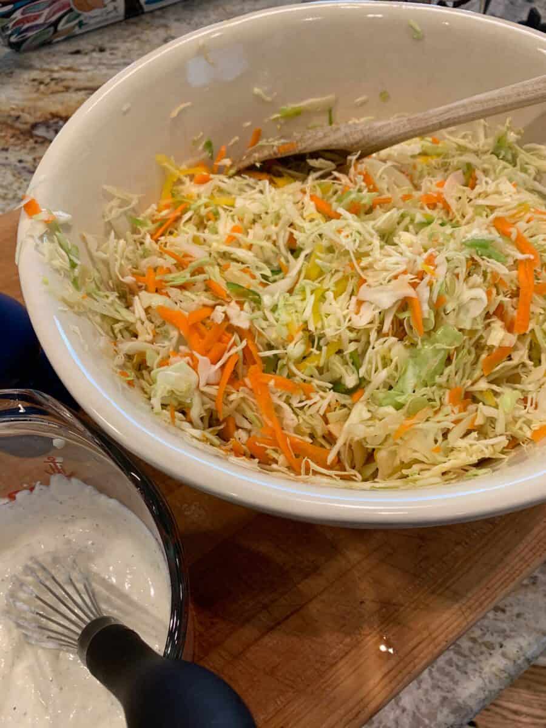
Prompt: Could you estimate how far the shredded carrot near x=270, y=415 is from the camera? No need to be exact. Say it as you would aloud.
Response: Forty-eight centimetres.

Prompt: Looking at this photo, what's the depth of the wire whisk head near x=52, y=604? No need to be exact. Say it as you would aloud.
Response: Forty-six centimetres.

Prompt: Quick one: depth of pixel x=60, y=623? No need to be exact. Say it as you would aloud.
Response: Forty-six centimetres.

Prompt: What's the camera's distance to pixel x=446, y=423? No need to be exact. Say it as you would aloud.
Response: Forty-seven centimetres.

Prompt: What is the distance between the camera and pixel x=428, y=443? No need to be exact. Say it as you would aloud.
Response: Forty-six centimetres.

Prompt: Depth estimate for pixel x=97, y=259, please. No need to be exact. Say it as you would aloud.
Response: Fifty-two centimetres.

Prompt: How far would I have to move to get from pixel x=97, y=259 to the shredded carrot near x=270, y=415 in a straight line? No need to be exact. Say it as you would aloud.
Response: Fourteen centimetres.

